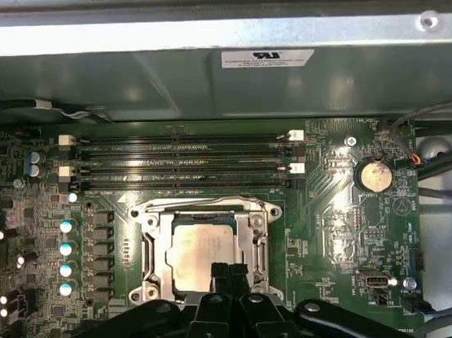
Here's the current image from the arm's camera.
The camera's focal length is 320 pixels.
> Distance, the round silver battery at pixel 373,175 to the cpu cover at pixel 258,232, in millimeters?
83 mm
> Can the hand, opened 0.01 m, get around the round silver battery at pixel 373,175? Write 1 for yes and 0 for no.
0
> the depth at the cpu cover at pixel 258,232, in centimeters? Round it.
21 cm
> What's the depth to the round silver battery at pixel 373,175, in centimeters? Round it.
21 cm
